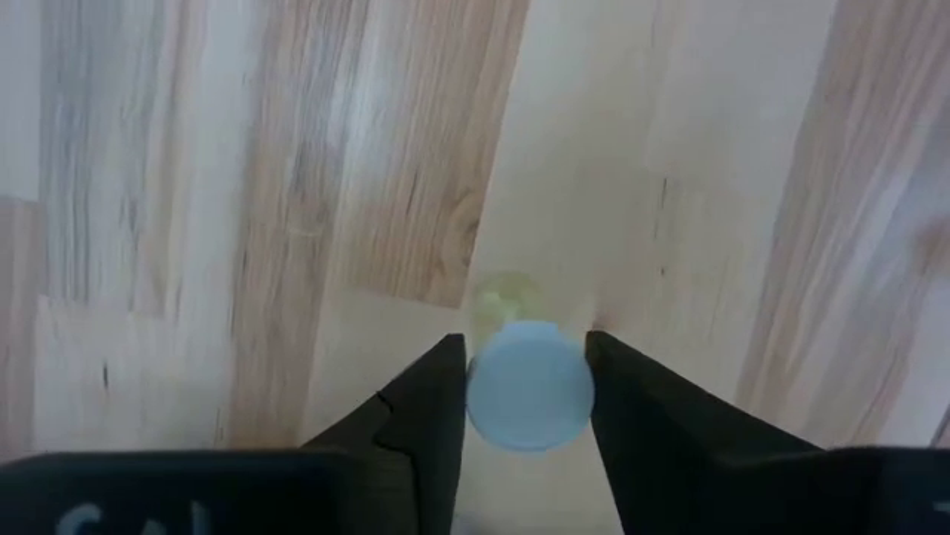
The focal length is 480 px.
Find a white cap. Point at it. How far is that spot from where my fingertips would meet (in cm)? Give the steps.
Where the fingertips would meet: at (524, 356), depth ~ 11.0 cm
White cap: at (529, 394), depth ~ 9.3 cm
Forward = object depth - fingertip depth = 9.3 - 11.0 = -1.7 cm
Right of the fingertips ~ -0.1 cm
Down from the fingertips ~ 0.5 cm
Total distance = sqrt(forward**2 + right**2 + down**2) = sqrt((-1.7)**2 + (-0.1)**2 + 0.5**2) = 1.8 cm
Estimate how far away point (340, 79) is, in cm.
13.8
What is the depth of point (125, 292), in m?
0.15
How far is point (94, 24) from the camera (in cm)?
13.2
